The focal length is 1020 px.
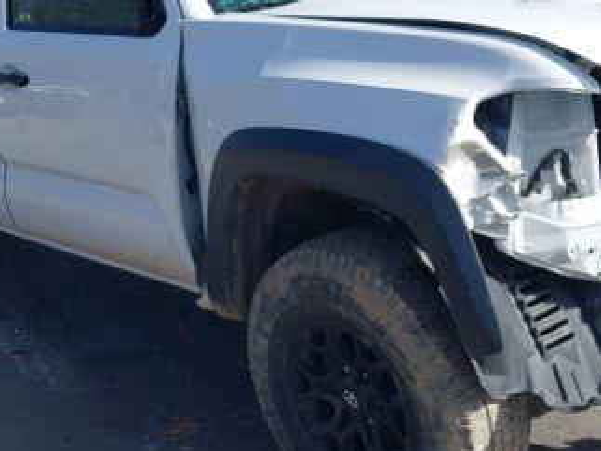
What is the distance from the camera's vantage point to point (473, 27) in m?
2.68

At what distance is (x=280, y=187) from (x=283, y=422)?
2.51 feet

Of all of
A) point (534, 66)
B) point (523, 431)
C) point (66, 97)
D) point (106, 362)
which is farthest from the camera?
point (106, 362)

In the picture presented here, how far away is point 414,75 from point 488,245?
0.47m

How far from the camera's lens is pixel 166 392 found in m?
4.29

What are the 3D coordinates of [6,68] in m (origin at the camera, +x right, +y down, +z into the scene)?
(-1.15, -0.62, 4.04)

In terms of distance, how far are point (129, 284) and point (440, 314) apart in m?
3.07

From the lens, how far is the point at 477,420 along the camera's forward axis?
274cm

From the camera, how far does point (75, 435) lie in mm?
3999

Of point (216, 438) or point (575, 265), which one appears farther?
point (216, 438)

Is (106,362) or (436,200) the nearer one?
(436,200)

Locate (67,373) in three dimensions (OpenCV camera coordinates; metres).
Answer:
(-1.03, 0.65, 4.55)

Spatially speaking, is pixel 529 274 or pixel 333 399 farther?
pixel 333 399

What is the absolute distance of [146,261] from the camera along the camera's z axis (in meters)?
3.75

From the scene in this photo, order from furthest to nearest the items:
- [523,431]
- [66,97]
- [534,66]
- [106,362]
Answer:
[106,362] > [66,97] > [523,431] > [534,66]

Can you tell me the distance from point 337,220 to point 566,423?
1.22 m

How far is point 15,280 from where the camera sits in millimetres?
5795

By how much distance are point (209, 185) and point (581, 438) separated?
1.62m

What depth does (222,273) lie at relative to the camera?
331 centimetres

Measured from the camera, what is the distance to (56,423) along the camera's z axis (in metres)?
4.11

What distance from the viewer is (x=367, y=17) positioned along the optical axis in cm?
295

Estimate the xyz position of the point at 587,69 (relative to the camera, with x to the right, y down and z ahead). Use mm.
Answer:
(710, -385, 2516)

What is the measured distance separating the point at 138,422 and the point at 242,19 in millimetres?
1742
